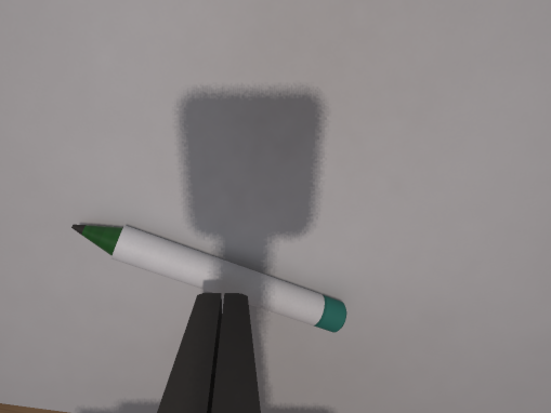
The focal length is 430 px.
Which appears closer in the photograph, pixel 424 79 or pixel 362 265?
pixel 424 79

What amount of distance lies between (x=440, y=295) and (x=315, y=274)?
0.044 meters

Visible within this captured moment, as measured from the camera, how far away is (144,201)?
125mm

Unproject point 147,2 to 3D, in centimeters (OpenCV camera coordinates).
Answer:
(-2.8, -4.5, 9.2)

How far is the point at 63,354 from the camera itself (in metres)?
0.170

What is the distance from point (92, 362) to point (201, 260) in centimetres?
8.3

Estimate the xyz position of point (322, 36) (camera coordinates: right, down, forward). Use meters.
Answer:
(0.010, -0.039, 0.097)

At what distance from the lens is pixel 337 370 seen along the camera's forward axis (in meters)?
0.176

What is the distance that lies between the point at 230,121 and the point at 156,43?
0.026m

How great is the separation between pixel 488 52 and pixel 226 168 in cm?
6.9

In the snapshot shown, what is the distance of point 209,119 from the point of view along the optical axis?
109mm

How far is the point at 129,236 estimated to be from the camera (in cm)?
12.4

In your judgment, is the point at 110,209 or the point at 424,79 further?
the point at 110,209

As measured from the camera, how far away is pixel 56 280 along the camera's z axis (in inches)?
5.69

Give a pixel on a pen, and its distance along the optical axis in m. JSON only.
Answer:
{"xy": [215, 275], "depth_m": 0.130}

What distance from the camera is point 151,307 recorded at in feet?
0.503

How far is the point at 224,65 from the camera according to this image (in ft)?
0.331
